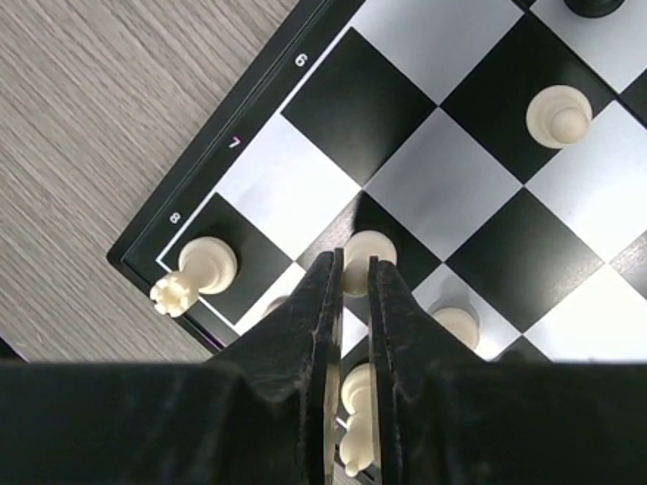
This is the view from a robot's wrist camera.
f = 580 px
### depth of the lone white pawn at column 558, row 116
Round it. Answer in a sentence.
The lone white pawn at column 558, row 116 lies at roughly 14 centimetres from the camera.

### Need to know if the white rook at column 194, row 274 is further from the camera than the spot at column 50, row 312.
no

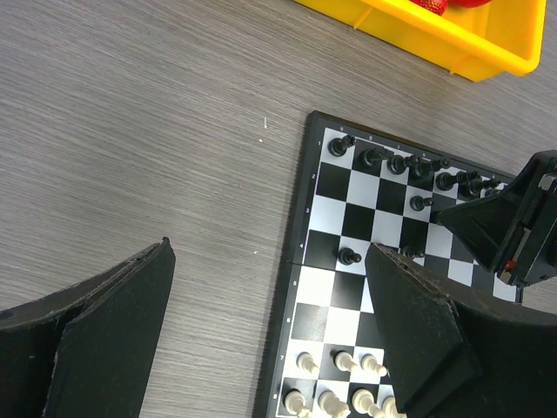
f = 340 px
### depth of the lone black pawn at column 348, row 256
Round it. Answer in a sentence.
The lone black pawn at column 348, row 256 lies at roughly 30 centimetres from the camera.

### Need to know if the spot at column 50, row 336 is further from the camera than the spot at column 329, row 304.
no

